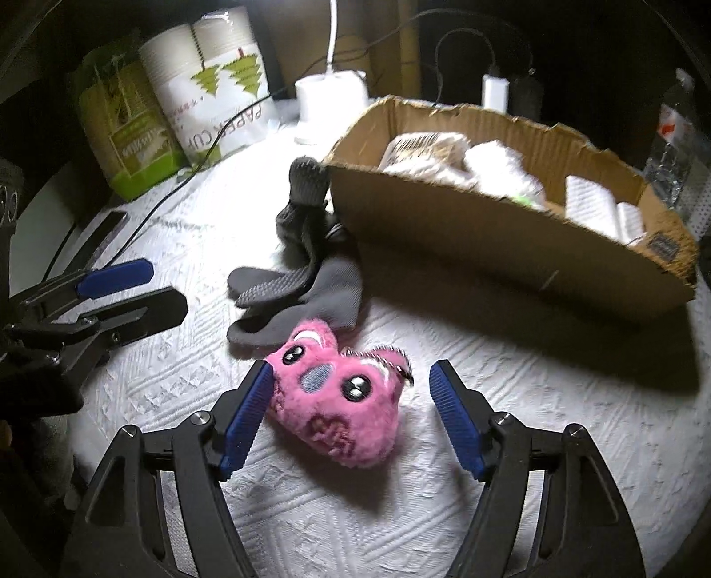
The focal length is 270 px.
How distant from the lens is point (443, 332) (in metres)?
0.145

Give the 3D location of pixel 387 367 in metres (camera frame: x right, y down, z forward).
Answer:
(0.014, 0.030, 0.105)

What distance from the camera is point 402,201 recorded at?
0.453 ft

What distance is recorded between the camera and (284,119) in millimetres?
358

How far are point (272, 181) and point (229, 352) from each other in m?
0.180

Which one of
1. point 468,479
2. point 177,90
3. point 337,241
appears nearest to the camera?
point 468,479

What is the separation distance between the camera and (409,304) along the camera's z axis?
15.8cm

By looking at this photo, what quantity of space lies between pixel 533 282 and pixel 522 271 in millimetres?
13

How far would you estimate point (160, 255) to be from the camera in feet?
0.702

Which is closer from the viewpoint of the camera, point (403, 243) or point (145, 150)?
point (403, 243)

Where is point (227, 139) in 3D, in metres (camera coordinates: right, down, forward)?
(-0.159, -0.192, 0.285)

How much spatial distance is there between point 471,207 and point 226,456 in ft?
0.463

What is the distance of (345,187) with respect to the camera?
0.147 metres

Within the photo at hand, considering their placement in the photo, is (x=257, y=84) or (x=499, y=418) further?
(x=257, y=84)

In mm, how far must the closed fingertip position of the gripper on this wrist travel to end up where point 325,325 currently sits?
24

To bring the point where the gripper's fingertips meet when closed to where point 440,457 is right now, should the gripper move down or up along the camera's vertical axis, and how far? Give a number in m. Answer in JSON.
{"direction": "down", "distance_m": 0.043}

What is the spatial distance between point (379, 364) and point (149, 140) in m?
0.401

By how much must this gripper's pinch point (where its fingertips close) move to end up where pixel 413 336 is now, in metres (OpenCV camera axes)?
(0.033, -0.011, 0.017)

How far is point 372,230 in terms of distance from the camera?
17.6 centimetres

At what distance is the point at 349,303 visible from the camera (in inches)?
5.50

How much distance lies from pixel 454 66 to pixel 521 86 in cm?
24.8

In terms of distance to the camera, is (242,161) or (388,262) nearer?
(388,262)

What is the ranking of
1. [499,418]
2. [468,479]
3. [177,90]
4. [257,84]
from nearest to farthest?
[499,418], [468,479], [177,90], [257,84]

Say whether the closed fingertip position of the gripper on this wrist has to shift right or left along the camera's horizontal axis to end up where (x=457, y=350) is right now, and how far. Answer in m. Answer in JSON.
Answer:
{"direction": "right", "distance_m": 0.056}

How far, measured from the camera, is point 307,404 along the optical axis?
96mm

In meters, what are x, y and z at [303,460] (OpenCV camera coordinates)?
(-0.024, 0.084, 0.114)
